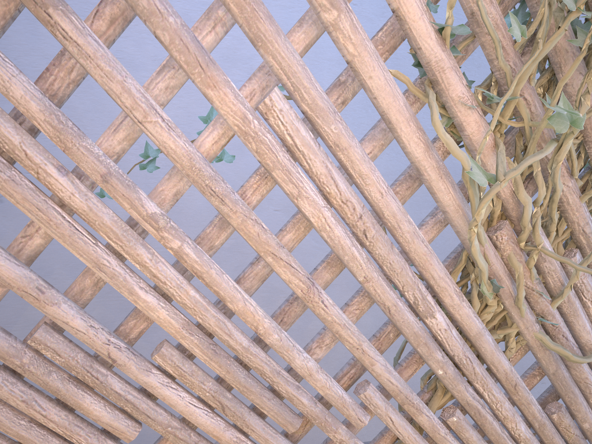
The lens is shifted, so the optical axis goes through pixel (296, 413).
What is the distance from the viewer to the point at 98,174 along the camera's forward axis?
530 millimetres

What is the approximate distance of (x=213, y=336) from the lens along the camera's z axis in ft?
2.33

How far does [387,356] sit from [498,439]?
4.92ft

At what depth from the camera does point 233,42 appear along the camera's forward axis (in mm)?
1713

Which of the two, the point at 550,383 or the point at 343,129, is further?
the point at 550,383

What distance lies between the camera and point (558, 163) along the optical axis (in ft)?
2.19

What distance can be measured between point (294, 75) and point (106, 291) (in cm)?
162

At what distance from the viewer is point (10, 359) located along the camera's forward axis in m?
0.58

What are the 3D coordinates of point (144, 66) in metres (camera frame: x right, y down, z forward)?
(-0.54, -1.23, 1.69)

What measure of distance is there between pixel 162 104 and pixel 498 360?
0.63 meters

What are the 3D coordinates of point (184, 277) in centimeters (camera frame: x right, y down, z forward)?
(-14, -18, 62)

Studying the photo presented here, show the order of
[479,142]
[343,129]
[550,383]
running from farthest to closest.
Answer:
[550,383]
[479,142]
[343,129]

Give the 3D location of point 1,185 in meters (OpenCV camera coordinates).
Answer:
(-0.31, -0.24, 0.51)

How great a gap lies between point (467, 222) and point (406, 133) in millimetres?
157

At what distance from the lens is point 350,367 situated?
0.80 meters

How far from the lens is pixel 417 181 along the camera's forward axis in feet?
2.32

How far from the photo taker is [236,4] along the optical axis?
51cm

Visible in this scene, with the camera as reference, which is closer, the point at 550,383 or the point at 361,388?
the point at 361,388

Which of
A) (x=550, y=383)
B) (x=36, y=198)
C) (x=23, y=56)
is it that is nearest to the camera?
(x=36, y=198)

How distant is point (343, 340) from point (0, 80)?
1.60ft

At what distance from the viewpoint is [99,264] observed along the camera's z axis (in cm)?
56

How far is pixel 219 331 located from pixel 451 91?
0.43 meters

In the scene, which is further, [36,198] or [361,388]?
[361,388]
